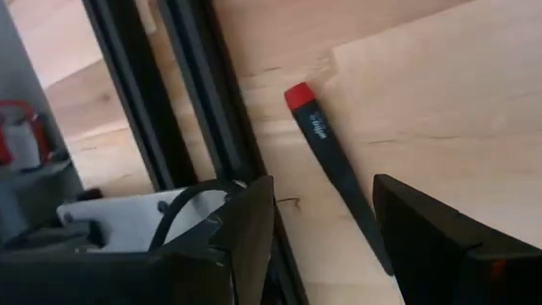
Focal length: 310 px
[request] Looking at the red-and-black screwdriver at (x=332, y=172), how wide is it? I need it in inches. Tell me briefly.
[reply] 0.5 in wide.
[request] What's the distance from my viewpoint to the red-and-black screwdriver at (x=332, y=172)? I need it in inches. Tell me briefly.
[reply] Roughly 6.1 in from the viewpoint.
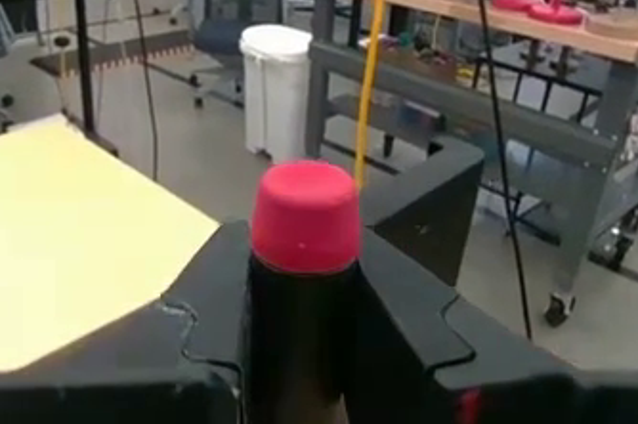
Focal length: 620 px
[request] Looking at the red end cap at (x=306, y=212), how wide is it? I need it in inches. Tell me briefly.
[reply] 0.6 in wide.
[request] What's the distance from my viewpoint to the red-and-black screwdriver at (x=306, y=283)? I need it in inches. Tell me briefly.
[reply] Roughly 3.3 in from the viewpoint.
